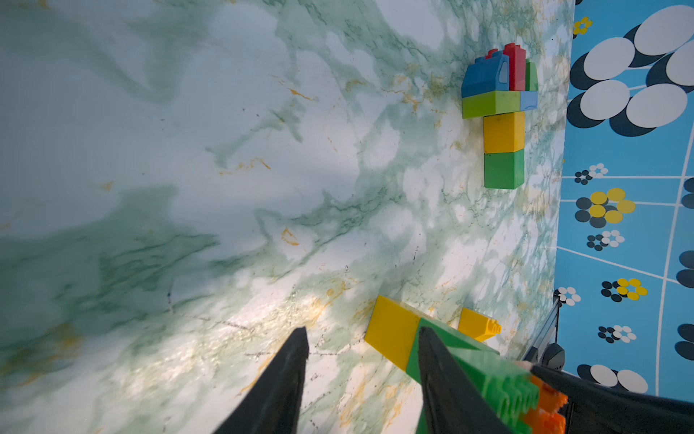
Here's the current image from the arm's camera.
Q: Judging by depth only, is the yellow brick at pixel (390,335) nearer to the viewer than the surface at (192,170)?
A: No
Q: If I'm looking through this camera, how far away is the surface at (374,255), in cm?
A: 17.9
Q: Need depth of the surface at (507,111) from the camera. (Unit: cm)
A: 23.8
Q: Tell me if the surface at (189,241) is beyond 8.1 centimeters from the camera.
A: Yes
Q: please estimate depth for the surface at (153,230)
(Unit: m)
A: 0.096
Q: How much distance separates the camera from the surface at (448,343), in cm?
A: 14.2
